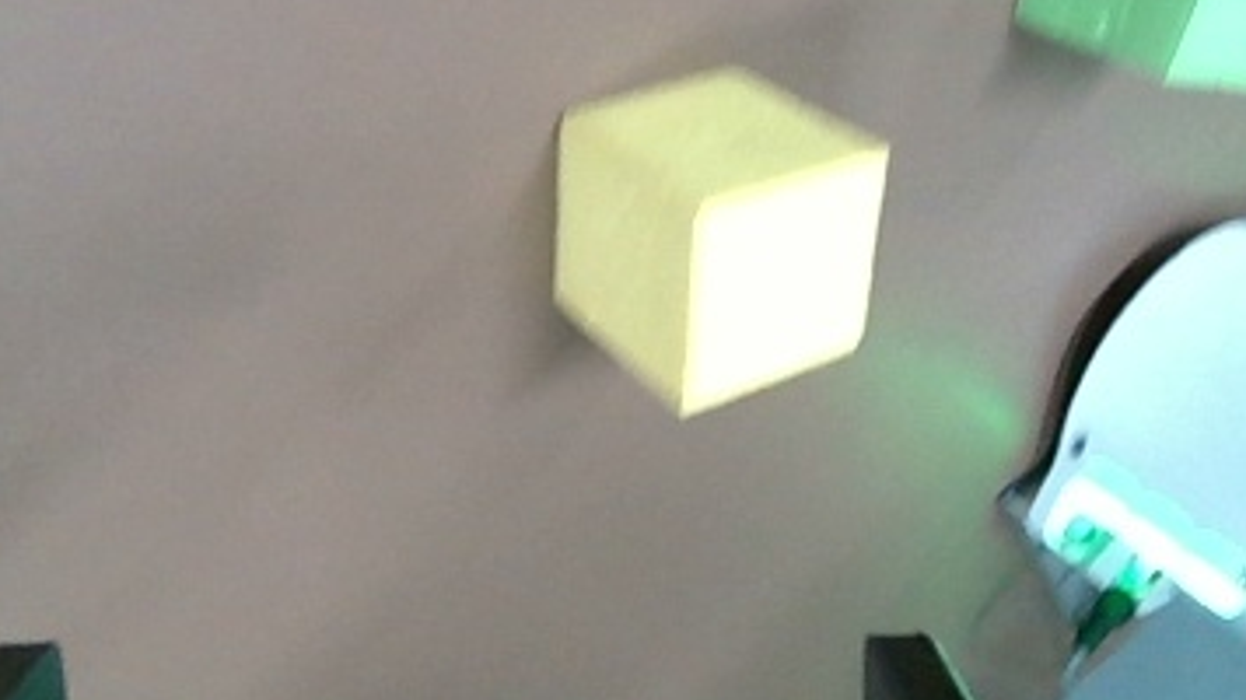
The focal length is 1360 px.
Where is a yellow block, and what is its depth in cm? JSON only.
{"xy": [715, 201], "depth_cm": 31.7}
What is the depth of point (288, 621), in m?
0.383
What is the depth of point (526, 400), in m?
0.398
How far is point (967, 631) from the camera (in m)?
0.610
